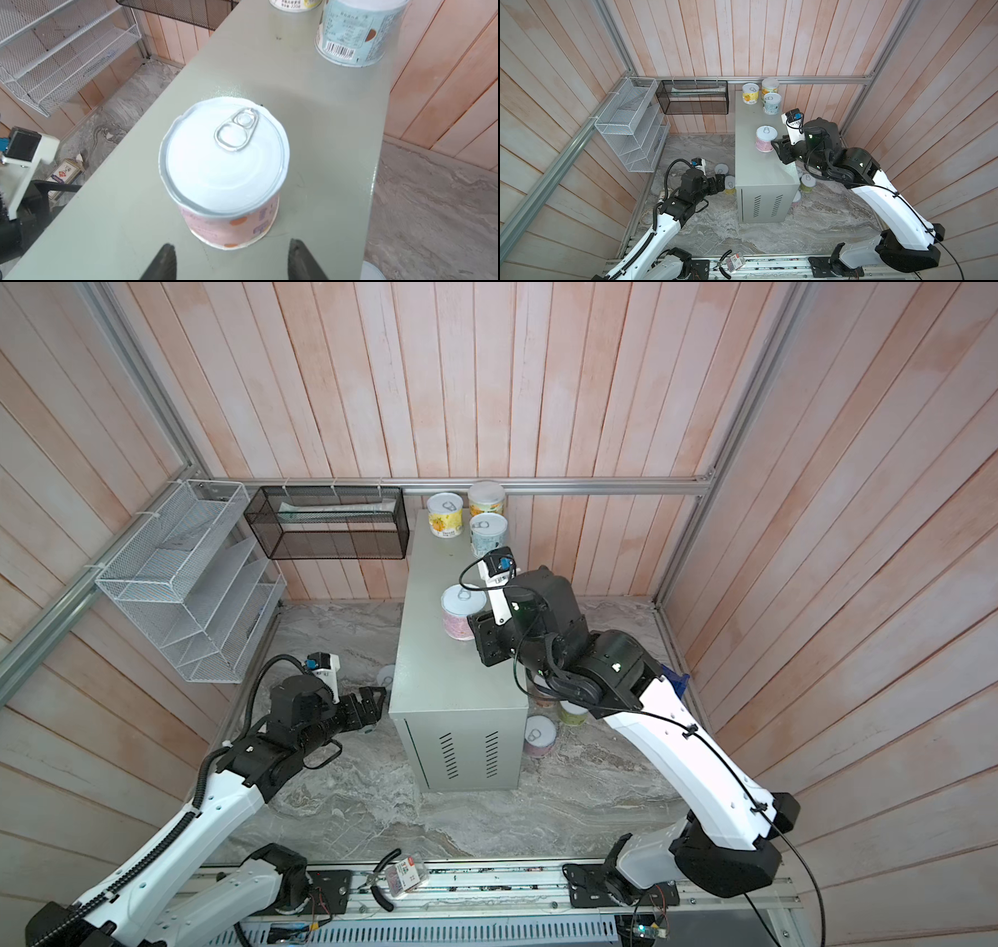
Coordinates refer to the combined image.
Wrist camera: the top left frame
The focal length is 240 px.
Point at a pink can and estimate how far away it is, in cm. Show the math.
Position in the image: (223, 169)
Edge pixels: (159, 155), (281, 186)
Size in pixels = √((281 - 159)² + (186 - 155)²) = 126 px
Physical size ≈ 6.9 cm
Distance from the camera = focal length · physical size / size in pixels = 240 · 6.9 / 126 = 13.1 cm
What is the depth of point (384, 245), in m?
0.466
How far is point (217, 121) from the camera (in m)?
0.146
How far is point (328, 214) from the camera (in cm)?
17.1
